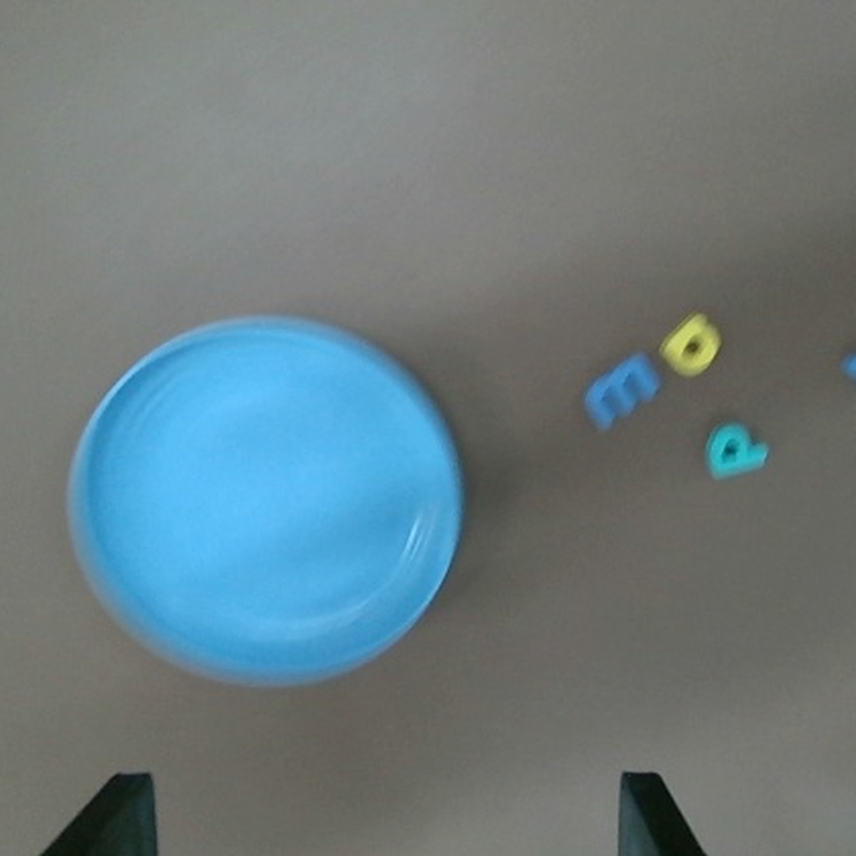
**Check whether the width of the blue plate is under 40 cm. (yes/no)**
yes

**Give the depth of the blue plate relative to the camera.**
42.6 cm

